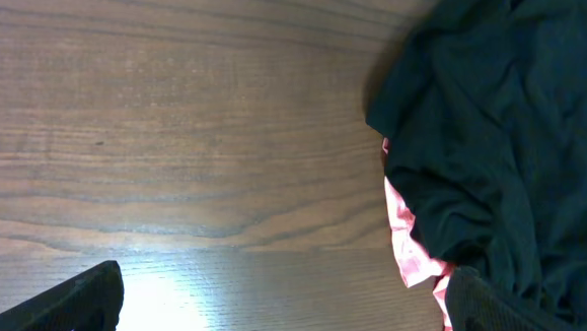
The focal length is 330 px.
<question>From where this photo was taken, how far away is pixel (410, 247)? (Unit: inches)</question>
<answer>12.6</answer>
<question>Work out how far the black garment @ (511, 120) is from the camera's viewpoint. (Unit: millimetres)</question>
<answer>319</answer>
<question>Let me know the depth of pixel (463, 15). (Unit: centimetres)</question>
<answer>31.8</answer>
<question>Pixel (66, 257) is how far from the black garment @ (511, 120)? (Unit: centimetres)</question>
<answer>42.9</answer>
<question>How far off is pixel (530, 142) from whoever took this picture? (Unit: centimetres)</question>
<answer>31.8</answer>
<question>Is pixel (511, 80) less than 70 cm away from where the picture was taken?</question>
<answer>yep</answer>
